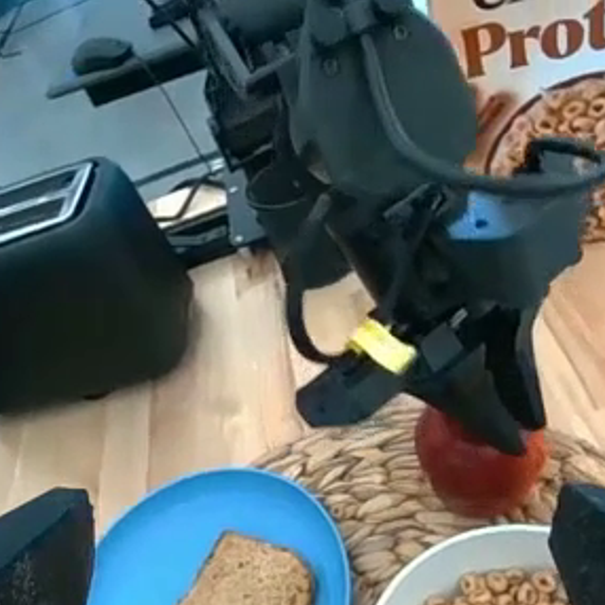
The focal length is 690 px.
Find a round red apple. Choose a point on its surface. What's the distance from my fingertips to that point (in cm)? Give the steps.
Where the fingertips would meet: at (331, 500), depth ≈ 10.9 cm
Round red apple: at (479, 466), depth ≈ 38.3 cm
Forward = object depth − fingertip depth = 38.3 − 10.9 = 27.4 cm
Right of the fingertips ≈ 10.9 cm
Down from the fingertips ≈ 2.8 cm
Straight-line distance = √(forward² + right² + down²) = √(27.4² + 10.9² + 2.8²) = 29.6 cm
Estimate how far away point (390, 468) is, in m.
0.49
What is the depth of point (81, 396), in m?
0.66
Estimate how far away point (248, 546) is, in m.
0.46
